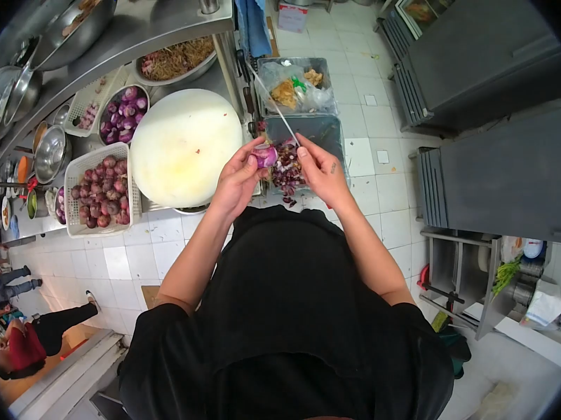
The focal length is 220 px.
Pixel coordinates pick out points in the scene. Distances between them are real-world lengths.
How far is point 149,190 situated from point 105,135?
0.331 meters

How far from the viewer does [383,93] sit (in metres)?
1.459

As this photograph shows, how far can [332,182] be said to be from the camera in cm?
37.8

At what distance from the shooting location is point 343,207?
1.259 feet

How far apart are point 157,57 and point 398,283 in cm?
94.8

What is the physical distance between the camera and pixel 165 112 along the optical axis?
21.19 inches

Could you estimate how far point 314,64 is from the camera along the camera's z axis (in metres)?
0.888

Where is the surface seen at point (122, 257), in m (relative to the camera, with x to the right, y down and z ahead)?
(-1.272, 0.379, 1.376)

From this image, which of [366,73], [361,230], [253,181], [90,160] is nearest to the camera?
[361,230]

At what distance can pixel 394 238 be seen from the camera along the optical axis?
4.928 feet

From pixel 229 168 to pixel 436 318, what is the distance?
231.6cm

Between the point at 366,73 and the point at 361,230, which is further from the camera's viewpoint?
the point at 366,73

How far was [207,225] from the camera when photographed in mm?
392

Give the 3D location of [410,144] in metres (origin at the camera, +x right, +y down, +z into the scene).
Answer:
(1.059, -0.538, 1.476)

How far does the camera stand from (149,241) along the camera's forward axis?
141.4cm

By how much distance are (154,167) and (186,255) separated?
30.9cm

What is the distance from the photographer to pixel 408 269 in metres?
1.518

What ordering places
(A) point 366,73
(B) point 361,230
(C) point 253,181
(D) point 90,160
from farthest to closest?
(A) point 366,73 > (D) point 90,160 > (C) point 253,181 > (B) point 361,230

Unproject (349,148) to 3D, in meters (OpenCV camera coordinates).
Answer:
(0.500, -0.443, 1.463)

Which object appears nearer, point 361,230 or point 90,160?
point 361,230

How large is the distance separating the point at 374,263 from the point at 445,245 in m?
1.633

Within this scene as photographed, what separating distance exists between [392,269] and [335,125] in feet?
2.367

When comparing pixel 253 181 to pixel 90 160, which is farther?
pixel 90 160
